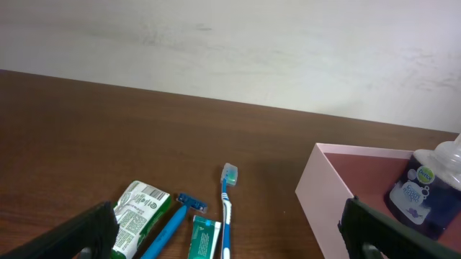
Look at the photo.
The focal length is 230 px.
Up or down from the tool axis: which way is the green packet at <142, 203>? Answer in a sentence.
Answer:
For pointing at the green packet at <142, 203>, the required vertical shift in the gripper frame is down.
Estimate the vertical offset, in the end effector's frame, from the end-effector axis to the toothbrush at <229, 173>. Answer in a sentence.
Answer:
The up/down offset of the toothbrush at <229, 173> from the tool axis, in gripper coordinates, is 14.4 cm down.
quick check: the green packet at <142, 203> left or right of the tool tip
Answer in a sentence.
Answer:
Measured against the claw, the green packet at <142, 203> lies left.
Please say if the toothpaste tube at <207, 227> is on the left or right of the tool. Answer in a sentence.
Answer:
In the photo, the toothpaste tube at <207, 227> is found to the left of the gripper.
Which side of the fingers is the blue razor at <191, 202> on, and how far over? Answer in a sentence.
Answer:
The TCP must translate sideways to align with the blue razor at <191, 202>, by 5.1 cm left.
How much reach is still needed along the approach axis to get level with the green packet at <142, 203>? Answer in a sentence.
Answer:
Counting only the direction the gripper points, the green packet at <142, 203> is ahead of the jaw tips by 12.5 cm.
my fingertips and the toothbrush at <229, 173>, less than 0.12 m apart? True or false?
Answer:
false
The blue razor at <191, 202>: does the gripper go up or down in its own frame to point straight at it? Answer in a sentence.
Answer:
In gripper coordinates, pointing straight at the blue razor at <191, 202> requires the gripper to move down.
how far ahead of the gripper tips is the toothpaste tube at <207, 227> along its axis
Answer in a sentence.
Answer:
The remaining forward travel before the fingers are even with the toothpaste tube at <207, 227> is 12.3 cm.
